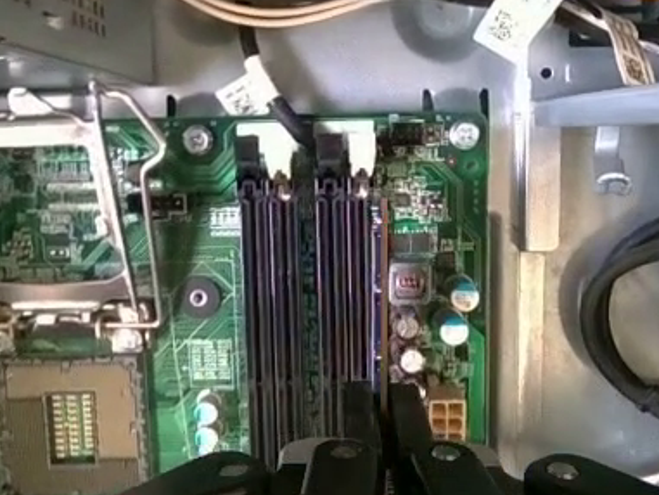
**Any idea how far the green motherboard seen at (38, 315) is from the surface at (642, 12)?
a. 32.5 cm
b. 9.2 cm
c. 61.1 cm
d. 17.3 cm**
d

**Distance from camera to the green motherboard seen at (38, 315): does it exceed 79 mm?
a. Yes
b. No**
a

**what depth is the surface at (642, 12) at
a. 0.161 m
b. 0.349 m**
a

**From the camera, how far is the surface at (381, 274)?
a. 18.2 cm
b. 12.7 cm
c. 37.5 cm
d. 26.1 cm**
a

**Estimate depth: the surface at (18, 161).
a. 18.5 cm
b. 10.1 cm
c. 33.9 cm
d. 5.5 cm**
a

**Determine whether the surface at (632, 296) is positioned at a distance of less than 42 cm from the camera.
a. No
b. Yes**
b

